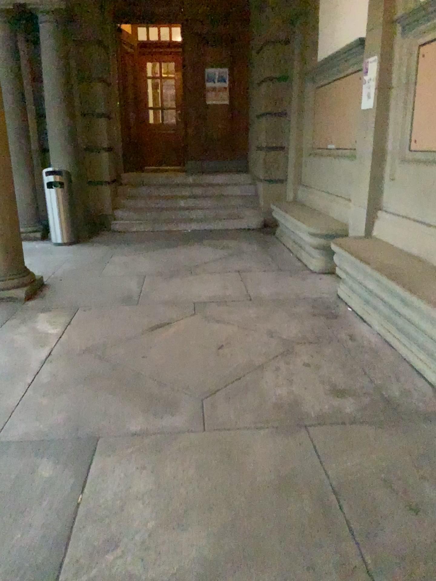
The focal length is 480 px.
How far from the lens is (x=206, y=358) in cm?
306

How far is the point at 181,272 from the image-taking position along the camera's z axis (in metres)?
4.89

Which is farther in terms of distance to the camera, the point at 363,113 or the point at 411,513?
the point at 363,113

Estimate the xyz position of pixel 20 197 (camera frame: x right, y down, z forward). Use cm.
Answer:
(-185, -81, 454)

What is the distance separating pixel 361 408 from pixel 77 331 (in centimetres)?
206

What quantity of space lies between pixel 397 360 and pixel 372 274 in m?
0.63

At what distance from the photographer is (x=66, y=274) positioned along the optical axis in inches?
191

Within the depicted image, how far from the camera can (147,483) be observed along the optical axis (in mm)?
1938

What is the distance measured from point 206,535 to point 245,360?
1411mm

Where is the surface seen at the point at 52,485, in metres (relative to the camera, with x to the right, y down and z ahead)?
(-0.66, 0.81, 1.94)

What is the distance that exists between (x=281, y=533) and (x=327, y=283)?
10.1 feet

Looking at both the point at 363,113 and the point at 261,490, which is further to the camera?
the point at 363,113

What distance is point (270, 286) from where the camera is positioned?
4.45 metres

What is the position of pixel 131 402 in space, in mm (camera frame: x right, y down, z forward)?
(-452, 623, 2559)

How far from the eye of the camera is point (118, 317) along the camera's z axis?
3.75 metres

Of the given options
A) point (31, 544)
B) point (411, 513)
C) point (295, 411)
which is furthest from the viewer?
point (295, 411)

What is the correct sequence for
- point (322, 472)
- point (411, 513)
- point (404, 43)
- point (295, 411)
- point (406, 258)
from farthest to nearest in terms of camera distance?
point (404, 43) → point (406, 258) → point (295, 411) → point (322, 472) → point (411, 513)

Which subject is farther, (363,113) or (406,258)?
(363,113)

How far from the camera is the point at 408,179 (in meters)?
3.81

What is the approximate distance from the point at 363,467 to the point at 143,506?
91 cm

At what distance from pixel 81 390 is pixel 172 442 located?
74 centimetres

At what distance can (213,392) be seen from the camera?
264cm

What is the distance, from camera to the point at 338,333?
133 inches
